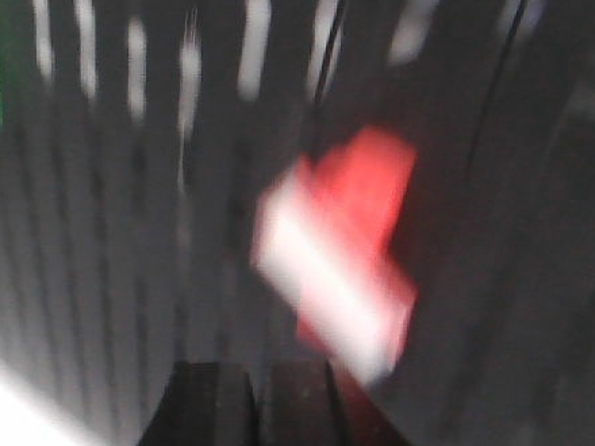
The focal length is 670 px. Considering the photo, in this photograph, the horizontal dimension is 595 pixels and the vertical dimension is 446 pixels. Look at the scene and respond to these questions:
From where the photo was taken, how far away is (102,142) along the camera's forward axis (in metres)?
0.194

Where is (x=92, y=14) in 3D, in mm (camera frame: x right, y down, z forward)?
(-53, -55, 174)

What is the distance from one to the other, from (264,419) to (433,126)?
0.082m

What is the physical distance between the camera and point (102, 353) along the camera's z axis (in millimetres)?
242

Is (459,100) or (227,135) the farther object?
(227,135)

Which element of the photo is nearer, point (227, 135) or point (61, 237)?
point (227, 135)

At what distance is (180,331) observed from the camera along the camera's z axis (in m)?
0.213

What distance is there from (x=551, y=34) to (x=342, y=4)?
4.1 cm

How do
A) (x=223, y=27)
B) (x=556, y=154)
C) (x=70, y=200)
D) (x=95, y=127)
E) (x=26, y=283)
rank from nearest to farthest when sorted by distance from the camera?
(x=556, y=154), (x=223, y=27), (x=95, y=127), (x=70, y=200), (x=26, y=283)

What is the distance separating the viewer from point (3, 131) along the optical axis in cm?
21.4

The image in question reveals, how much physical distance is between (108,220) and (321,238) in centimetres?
7.9

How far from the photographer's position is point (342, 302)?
16.7 centimetres

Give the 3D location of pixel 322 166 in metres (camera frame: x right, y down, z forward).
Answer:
(0.006, -0.014, 0.169)

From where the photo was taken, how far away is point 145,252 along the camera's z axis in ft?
0.674

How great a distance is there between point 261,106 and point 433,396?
0.287 feet

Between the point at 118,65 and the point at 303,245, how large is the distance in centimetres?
7.0

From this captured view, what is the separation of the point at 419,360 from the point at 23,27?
0.470ft

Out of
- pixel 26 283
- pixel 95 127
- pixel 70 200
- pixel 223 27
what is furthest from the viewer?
pixel 26 283

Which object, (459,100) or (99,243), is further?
(99,243)

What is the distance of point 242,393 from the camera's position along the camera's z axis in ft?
0.312

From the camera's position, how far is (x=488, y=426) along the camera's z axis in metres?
0.171

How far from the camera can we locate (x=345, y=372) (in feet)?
0.330

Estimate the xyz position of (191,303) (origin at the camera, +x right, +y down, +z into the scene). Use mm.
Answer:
(-33, 25, 205)
